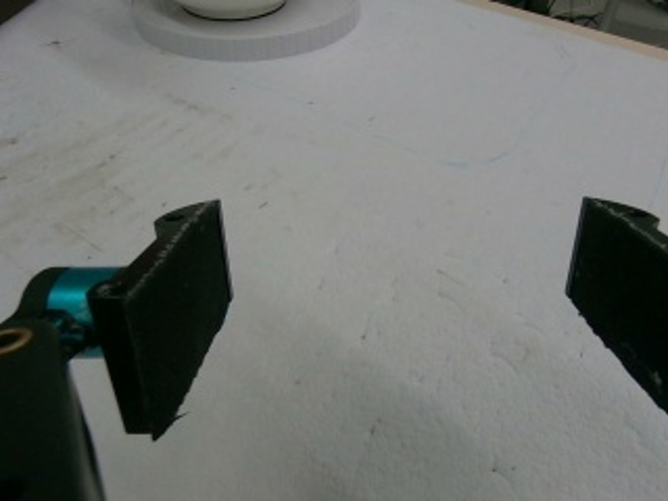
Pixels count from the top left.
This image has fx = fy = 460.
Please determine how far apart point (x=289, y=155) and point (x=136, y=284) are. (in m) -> 0.164 meters.
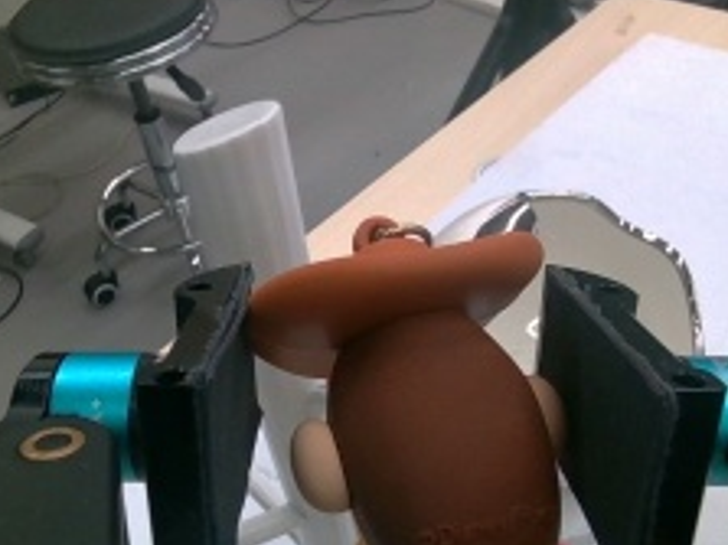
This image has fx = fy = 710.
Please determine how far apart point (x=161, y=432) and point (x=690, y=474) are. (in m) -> 0.059 meters.
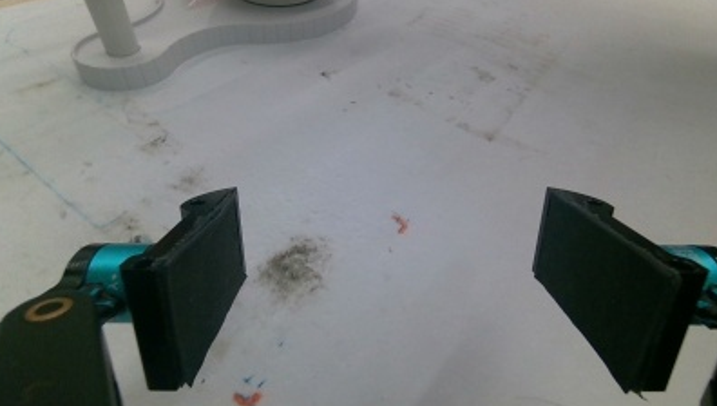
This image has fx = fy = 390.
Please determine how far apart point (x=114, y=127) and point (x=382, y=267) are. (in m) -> 0.170 meters.
